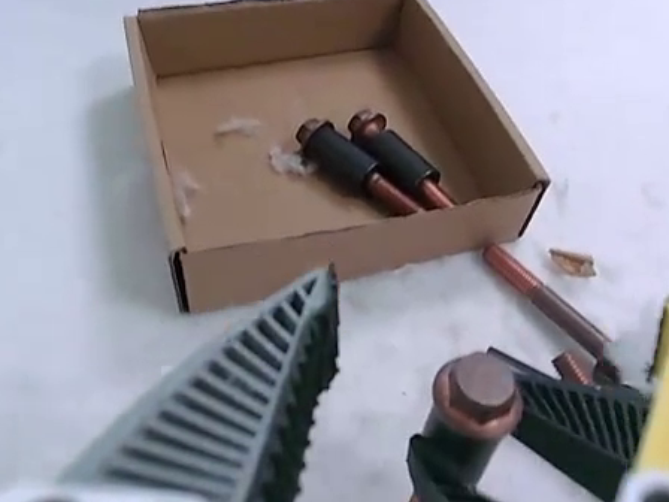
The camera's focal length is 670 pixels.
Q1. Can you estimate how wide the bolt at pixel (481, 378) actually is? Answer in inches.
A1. 0.6

